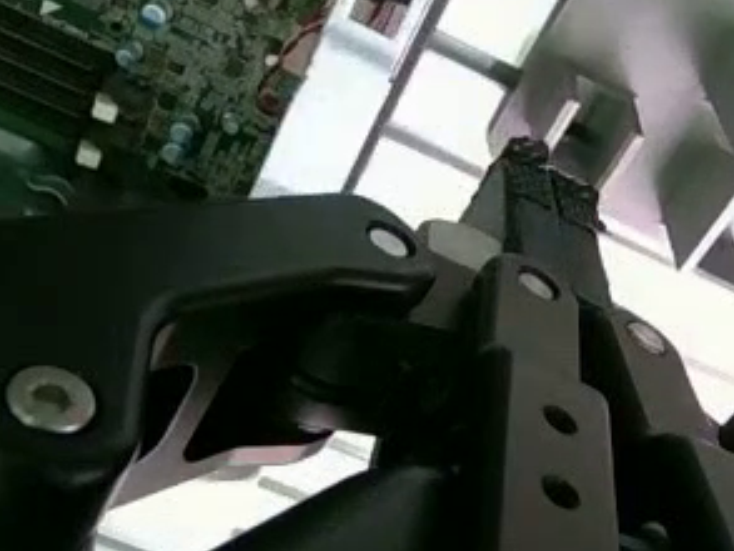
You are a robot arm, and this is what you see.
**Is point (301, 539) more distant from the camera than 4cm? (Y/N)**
Y

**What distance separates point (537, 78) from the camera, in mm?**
367

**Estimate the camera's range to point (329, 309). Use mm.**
107

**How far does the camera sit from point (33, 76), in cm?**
37.1

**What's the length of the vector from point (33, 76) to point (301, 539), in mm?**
330

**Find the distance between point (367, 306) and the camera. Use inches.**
4.3

